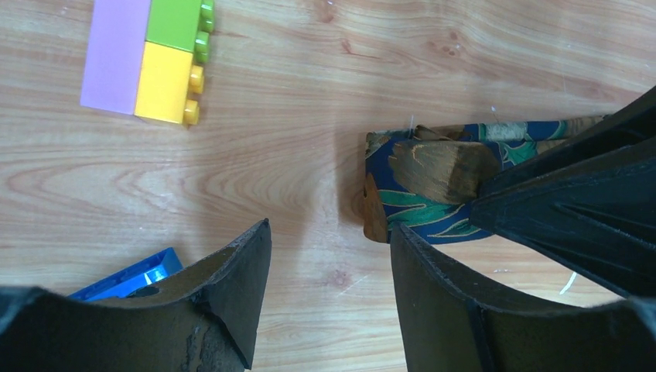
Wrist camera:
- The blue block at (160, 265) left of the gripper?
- yes
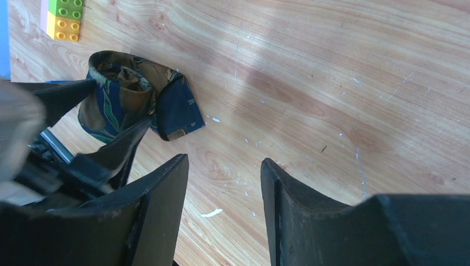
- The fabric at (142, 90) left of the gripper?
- yes
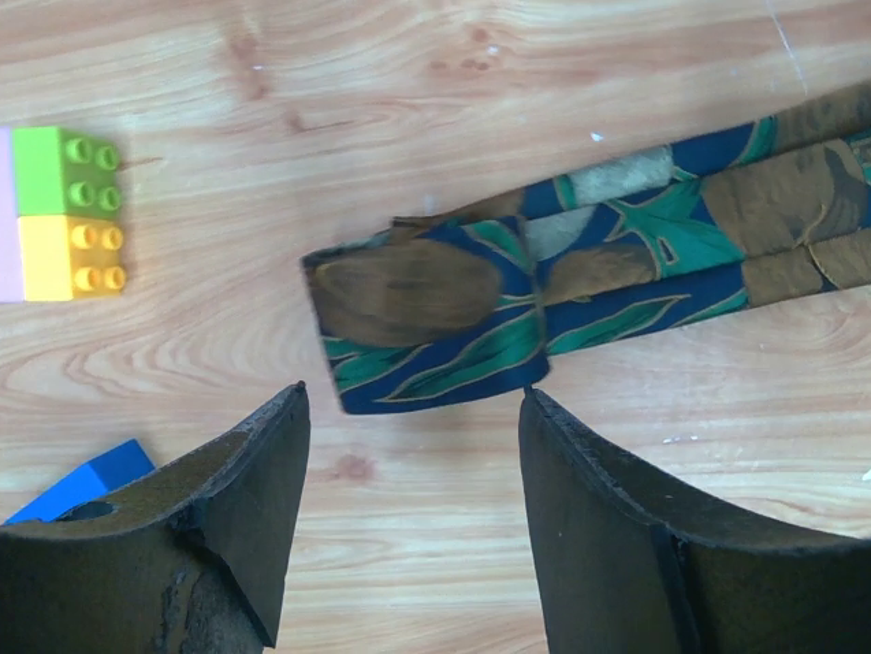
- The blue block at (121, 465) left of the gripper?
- yes
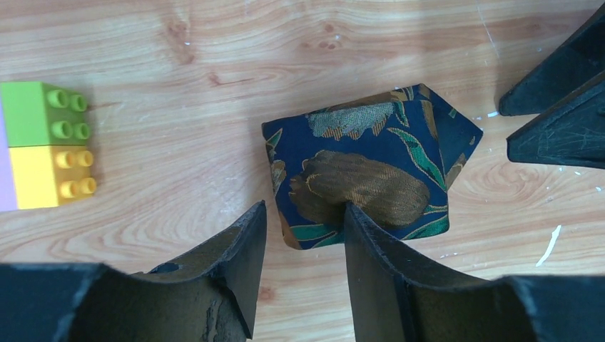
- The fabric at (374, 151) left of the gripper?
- no
